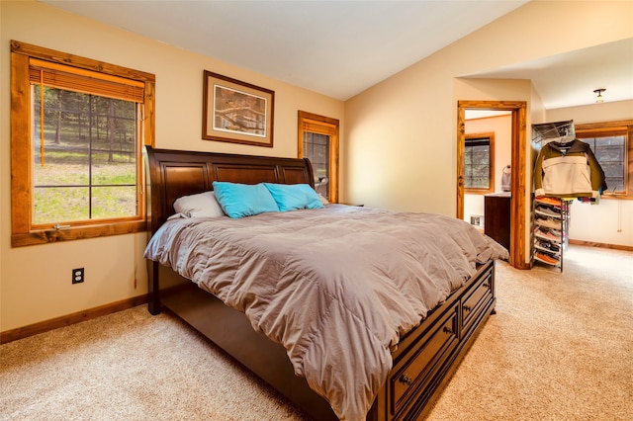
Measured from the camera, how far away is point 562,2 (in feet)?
9.42

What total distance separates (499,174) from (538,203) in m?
1.88

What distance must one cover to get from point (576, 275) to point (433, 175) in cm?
200

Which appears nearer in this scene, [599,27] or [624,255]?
[599,27]

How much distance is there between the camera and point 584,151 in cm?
353

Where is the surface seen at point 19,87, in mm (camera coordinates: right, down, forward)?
(-2033, -842, 2039)

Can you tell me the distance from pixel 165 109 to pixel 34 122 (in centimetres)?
94

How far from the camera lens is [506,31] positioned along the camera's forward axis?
10.5 ft

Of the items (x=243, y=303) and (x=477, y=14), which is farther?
(x=477, y=14)

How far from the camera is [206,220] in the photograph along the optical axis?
216 centimetres

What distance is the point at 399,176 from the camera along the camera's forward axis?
4.14 meters

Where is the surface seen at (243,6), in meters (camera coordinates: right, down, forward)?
(-0.58, -1.64, 2.39)

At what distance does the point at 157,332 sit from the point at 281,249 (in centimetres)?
153

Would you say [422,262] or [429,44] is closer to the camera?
[422,262]

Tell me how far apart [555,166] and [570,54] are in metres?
1.27

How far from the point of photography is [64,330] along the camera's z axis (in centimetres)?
223

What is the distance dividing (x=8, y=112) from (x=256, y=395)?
8.03ft

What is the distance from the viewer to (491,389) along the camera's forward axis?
1591 mm

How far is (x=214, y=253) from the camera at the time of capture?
65.3 inches

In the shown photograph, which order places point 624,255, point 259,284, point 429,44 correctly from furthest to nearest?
point 624,255, point 429,44, point 259,284

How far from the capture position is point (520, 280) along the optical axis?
3375mm

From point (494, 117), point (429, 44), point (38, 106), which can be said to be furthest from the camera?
point (494, 117)

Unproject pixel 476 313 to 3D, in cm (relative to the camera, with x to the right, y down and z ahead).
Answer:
(112, 73, 209)
